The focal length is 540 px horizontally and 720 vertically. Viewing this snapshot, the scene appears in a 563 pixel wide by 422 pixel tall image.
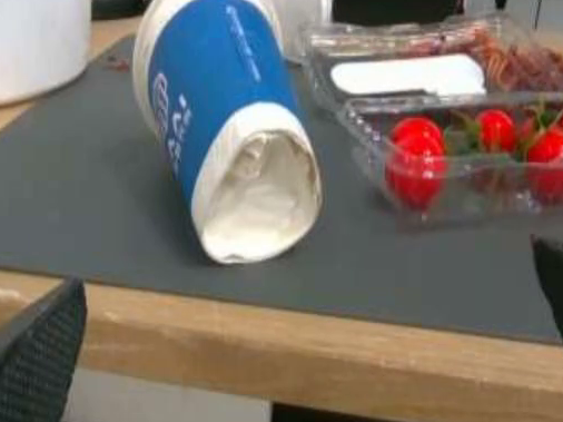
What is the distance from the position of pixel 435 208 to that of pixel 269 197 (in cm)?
10.0

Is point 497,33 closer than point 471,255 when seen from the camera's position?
No

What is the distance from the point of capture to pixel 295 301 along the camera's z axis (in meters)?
0.233

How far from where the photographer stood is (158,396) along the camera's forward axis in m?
1.122

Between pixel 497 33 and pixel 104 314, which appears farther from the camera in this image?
pixel 497 33

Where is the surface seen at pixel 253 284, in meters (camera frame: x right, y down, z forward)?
(-0.013, 0.025, 0.240)

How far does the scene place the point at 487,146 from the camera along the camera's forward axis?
1.109ft

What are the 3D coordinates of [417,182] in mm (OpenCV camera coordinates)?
(72, -11, 289)

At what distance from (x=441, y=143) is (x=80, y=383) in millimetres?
1002

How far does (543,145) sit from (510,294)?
0.349ft

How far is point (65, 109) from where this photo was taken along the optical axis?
15.93 inches

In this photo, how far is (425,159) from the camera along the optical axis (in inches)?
10.83

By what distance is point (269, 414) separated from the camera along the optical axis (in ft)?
3.651

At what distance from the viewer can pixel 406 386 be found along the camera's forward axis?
20.6 cm

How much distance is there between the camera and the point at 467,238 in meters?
0.282

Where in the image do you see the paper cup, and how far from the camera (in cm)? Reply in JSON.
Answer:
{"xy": [227, 125], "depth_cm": 23.2}

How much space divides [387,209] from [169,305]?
134 mm
